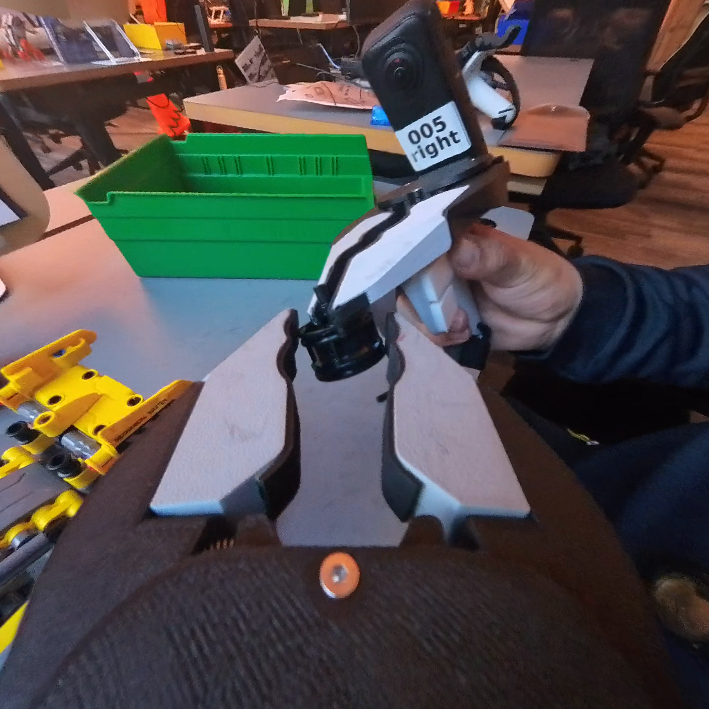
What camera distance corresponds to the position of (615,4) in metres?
1.167

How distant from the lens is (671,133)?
3.180 m

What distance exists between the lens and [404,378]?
9.6cm

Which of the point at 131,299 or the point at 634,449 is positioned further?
the point at 131,299

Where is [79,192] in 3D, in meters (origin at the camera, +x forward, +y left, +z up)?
(0.303, 0.264, 0.156)

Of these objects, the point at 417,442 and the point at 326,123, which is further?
the point at 326,123

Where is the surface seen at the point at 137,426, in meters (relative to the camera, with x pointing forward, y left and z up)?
(0.128, 0.086, -0.028)

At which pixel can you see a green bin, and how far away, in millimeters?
[227,207], 311 millimeters

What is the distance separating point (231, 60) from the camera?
8.874 ft

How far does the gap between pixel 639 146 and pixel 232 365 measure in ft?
5.941

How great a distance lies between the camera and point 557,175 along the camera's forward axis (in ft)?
4.058

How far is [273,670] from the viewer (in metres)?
0.042

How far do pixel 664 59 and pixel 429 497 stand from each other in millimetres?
3926

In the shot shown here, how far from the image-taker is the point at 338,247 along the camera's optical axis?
16.9cm

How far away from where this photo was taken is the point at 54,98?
130.1 cm

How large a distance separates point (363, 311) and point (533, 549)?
3.47 inches

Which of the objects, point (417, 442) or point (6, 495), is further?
point (6, 495)

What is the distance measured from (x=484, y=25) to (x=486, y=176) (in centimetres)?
567.3

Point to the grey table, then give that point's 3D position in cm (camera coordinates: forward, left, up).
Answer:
(163,314), at (33.6, 20.0, 4.3)

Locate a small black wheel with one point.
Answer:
(341, 349)
